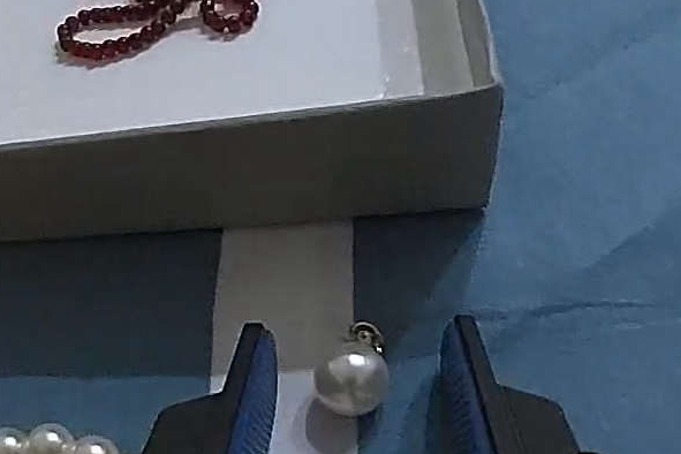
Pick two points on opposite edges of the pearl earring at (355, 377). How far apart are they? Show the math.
Real size ≈ 1.5 cm
Edge pixels: (330, 409), (383, 343)
Size in pixels = √((383 − 330)² + (409 − 343)²) = 85 px
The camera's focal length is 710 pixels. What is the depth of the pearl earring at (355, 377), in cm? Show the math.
Depth = focal length × real size / size in pixels = 710 × 1.5 / 85 = 12.5 cm
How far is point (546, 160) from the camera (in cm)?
15.8
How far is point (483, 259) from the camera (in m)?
0.142
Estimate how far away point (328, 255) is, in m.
0.145
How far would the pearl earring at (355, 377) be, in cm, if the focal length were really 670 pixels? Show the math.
Depth = focal length × real size / size in pixels = 670 × 1.5 / 85 = 11.8 cm
